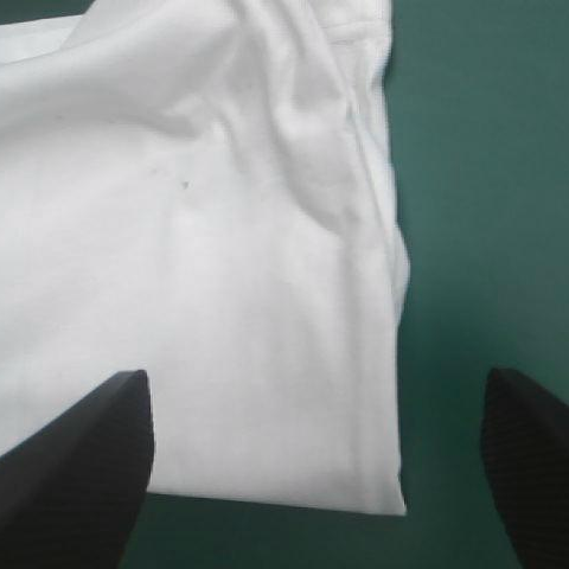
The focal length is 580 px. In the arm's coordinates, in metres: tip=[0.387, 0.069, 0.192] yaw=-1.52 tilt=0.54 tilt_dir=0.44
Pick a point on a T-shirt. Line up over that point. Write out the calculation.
T-shirt: pixel (167, 237)
Going straight down, the gripper lands at: (369, 377)
Gap right in the image ~ -0.086 m
Gap up in the image ~ 0.055 m
Image right, in the arm's axes = (cos(yaw), sin(yaw)) = (cos(-1.52), sin(-1.52)) = (0.051, -0.999)
Image up, in the arm's axes = (-sin(yaw), cos(yaw)) = (0.999, 0.051)
Move = gap right * image right + gap up * image up = -0.086 * (0.051, -0.999) + 0.055 * (0.999, 0.051) = (0.051, 0.089) m
Target = tip + move = (0.387, 0.069) + (0.051, 0.089) = (0.438, 0.158) m
Length of the move = sqrt(0.051**2 + 0.089**2) = 0.103 m
Lined up already (within 0.02 m)? 0.103 >= 0.02, so no
